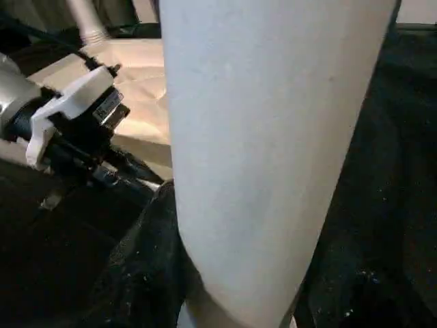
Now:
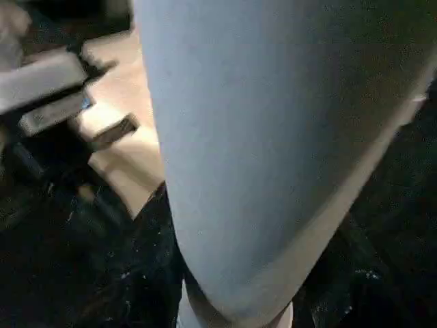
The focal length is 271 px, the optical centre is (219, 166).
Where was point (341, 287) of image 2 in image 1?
on the gripper
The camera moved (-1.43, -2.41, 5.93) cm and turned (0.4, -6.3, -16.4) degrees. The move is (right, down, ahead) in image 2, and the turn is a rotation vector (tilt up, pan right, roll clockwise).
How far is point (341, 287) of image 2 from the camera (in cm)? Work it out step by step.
Same point in image 1: it moves with the camera, so can't triangulate
Estimated depth: about 6.7 cm
